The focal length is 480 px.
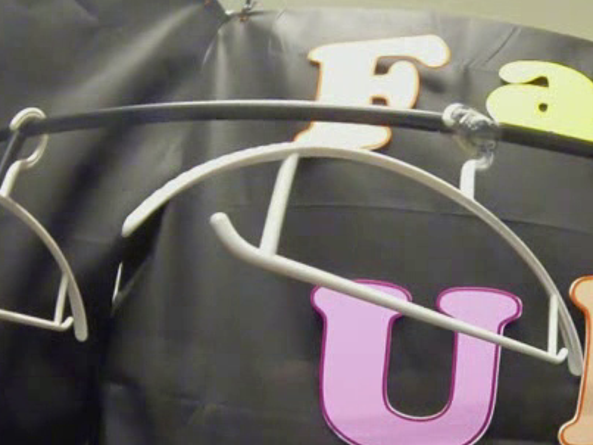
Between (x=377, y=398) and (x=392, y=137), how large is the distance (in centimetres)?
48.1

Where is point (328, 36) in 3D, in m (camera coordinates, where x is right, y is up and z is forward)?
(0.038, 0.460, 0.948)

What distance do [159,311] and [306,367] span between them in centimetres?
26.0

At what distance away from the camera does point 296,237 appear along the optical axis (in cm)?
74.4

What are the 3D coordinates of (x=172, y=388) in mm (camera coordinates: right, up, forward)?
(-202, -271, 671)

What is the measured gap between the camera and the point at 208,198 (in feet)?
2.655

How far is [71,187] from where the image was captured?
62.7 centimetres

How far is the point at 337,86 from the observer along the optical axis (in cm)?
85.8

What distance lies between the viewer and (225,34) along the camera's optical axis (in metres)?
1.011

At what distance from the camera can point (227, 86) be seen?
0.931 metres

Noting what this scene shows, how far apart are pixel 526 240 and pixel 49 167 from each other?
0.699 meters

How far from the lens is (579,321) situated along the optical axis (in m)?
0.572

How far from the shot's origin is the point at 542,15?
169.6cm

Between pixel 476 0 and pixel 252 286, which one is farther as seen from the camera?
pixel 476 0

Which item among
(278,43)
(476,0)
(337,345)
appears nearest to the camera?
(337,345)

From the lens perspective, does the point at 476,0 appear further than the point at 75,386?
Yes

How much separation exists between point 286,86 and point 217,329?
0.528 metres

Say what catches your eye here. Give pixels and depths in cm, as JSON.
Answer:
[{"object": "black rail", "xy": [428, 124], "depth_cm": 33.0}]
